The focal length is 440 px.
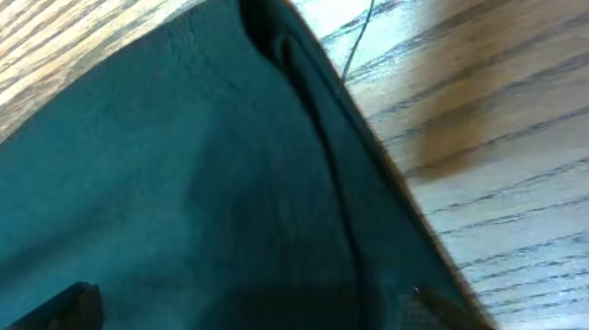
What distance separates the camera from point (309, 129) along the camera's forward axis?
11.5 centimetres

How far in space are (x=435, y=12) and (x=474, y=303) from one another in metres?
0.080

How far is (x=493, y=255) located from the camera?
12.2 centimetres

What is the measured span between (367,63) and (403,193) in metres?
0.036

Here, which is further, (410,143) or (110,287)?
(110,287)

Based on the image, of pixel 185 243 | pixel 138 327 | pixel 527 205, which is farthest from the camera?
pixel 138 327

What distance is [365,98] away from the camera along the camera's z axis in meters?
0.113

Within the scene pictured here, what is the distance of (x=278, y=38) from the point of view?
11.0 centimetres

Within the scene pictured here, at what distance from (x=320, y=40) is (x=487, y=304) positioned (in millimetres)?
86

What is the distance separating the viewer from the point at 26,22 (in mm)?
128

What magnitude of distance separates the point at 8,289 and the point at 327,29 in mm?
164

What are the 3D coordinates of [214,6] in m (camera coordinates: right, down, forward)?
(-0.021, -0.041, 0.110)

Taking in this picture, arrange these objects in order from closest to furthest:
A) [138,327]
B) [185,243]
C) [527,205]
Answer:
[527,205] → [185,243] → [138,327]

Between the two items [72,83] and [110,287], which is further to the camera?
[110,287]

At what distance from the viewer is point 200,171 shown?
12.5 cm

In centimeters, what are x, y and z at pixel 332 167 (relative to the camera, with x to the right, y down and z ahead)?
(1.0, 0.1, 11.8)

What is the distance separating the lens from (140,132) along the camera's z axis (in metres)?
0.125

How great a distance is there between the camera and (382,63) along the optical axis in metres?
0.108

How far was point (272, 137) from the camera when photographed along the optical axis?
11.7cm

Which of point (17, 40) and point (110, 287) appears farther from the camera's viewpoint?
point (110, 287)

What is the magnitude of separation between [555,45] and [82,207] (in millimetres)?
140

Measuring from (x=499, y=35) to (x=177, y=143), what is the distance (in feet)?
0.278

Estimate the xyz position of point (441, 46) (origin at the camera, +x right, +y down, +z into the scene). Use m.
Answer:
(0.033, -0.027, 0.104)
